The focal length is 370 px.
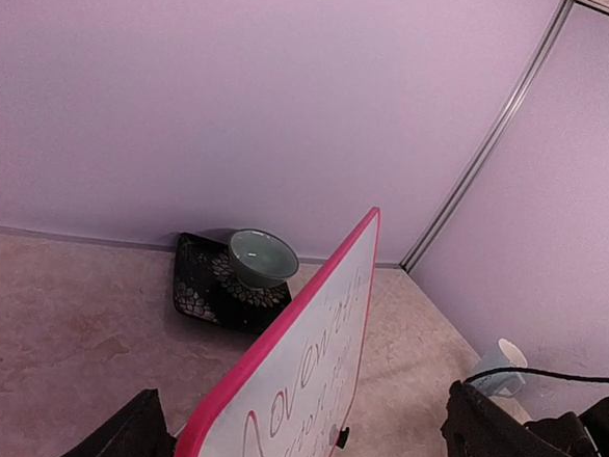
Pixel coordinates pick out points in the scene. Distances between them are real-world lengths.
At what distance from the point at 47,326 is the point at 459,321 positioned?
92.7 centimetres

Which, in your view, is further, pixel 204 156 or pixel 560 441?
pixel 204 156

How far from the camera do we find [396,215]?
88.5 cm

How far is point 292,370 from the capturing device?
0.179 meters

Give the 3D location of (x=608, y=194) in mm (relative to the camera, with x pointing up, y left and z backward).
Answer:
(77, -693, -634)

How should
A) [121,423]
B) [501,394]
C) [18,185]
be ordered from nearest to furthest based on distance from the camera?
[121,423] < [18,185] < [501,394]

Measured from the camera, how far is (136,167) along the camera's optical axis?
1.635ft

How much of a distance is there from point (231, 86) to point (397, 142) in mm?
382

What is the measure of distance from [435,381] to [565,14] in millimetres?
983

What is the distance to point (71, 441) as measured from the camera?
258mm

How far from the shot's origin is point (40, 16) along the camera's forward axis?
0.987ft

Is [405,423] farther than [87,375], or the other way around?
[405,423]

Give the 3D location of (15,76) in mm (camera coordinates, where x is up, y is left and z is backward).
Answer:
(188, 357, -326)

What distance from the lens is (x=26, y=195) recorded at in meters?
0.426

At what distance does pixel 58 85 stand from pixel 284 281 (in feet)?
1.416

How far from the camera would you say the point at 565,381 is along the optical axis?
2.161 feet

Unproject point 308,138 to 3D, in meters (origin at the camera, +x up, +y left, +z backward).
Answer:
(0.154, -0.006, -0.619)

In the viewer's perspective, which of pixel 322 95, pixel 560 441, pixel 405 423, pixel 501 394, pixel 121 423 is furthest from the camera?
pixel 501 394

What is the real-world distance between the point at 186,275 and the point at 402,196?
54.1 centimetres

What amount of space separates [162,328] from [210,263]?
0.171m

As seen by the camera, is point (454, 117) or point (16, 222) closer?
point (16, 222)

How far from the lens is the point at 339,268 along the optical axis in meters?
0.240

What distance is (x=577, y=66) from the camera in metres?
0.691
